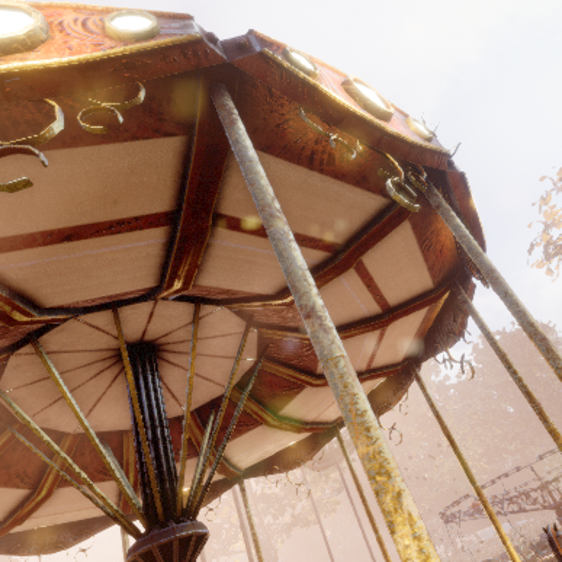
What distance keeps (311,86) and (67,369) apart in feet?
13.5

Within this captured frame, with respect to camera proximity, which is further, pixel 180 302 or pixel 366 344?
pixel 366 344

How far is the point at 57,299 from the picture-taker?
138 inches

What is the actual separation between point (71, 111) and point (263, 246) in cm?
159

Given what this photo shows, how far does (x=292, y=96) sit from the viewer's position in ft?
8.56

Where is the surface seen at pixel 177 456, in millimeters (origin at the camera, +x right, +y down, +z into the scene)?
(-1431, 2492, 6784)

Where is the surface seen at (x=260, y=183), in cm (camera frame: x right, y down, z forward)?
(-8, -44, 210)

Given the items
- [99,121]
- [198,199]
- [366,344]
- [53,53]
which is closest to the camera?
[53,53]

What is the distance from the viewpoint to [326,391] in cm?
642

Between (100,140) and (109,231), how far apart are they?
64 centimetres

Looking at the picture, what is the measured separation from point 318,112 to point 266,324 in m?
3.07

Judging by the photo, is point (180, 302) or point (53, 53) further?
point (180, 302)

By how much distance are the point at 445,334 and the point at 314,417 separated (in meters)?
2.34

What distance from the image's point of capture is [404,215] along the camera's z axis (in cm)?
385

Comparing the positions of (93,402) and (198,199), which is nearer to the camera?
(198,199)

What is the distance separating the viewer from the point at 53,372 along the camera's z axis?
4.25m

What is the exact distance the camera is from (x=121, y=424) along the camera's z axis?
20.5 ft

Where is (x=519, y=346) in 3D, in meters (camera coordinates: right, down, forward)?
(39.99, 10.89, 74.63)

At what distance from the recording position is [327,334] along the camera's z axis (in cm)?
162

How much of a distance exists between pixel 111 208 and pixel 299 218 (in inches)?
52.2

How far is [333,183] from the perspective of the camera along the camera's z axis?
11.1 ft

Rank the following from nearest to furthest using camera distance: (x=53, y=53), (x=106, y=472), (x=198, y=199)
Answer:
(x=53, y=53) → (x=198, y=199) → (x=106, y=472)

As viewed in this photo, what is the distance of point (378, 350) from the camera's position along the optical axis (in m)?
5.91
